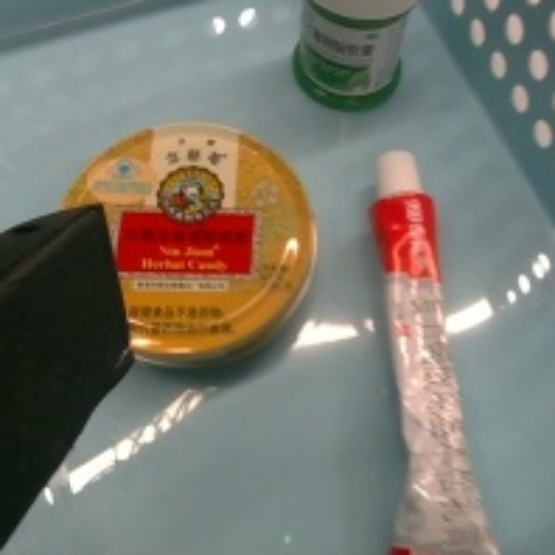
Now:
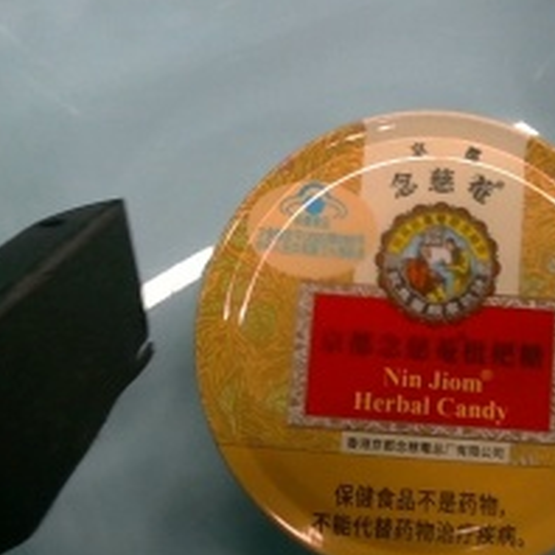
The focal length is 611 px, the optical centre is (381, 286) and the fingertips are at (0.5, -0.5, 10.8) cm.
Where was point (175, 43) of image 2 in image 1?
[62, 113]
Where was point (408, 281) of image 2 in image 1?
[174, 204]
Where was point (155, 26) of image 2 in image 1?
[51, 105]
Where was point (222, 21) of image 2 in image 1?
[91, 100]
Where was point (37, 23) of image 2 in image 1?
out of view
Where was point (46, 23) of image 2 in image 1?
out of view
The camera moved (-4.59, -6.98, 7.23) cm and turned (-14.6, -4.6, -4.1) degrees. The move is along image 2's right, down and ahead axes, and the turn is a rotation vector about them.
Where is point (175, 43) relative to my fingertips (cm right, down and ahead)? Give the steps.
Same point in image 1: (62, 113)
Lens distortion: small
With the camera's turn undone = (62, 113) rotated by (14.6, 4.6, 4.1) degrees = (109, -85)
Shift in y = -85 - 43 = -128 px
Pixels from centre = -85 - 286 = -371 px
Depth = (focal length × move down - pixels from centre × move ahead) / shift = (611 × (-6.98) - (-371) × 7.23) / (-128) = (-4264.78 - (-2682.33)) / (-128) = -1582.45 / (-128) = 12.4 cm
Right of the camera = (x - centre x) × depth / focal length = (175 - 381) × 12.4 / 611 = -4.2 cm
Down from the camera = (y - centre y) × depth / focal length = (43 - 286) × 12.4 / 611 = -4.9 cm
From the fingertips = (right, down, depth) - fingertips = (-4.2, -4.9, 12.4) - (0.5, -0.5, 10.8) = (-4.7, -4.4, 1.6) cm
Would closing now pinch that exact spot? no
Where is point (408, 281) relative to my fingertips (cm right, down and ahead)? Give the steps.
Same point in image 1: (174, 204)
Lens distortion: small
With the camera's turn undone = (174, 204) rotated by (14.6, 4.6, 4.1) degrees = (227, 26)
Shift in y = 26 - 281 = -255 px
Pixels from centre = 26 - 286 = -260 px
Depth = (focal length × move down - pixels from centre × move ahead) / shift = (611 × (-6.98) - (-260) × 7.23) / (-255) = (-4264.78 - (-1879.8)) / (-255) = -2384.98 / (-255) = 9.4 cm
Right of the camera = (x - centre x) × depth / focal length = (408 - 381) × 9.4 / 611 = 0.4 cm
Down from the camera = (y - centre y) × depth / focal length = (281 - 286) × 9.4 / 611 = -0.1 cm
From the fingertips = (right, down, depth) - fingertips = (0.4, -0.1, 9.4) - (0.5, -0.5, 10.8) = (-0.1, 0.4, -1.4) cm
Would closing now pinch that exact spot? yes
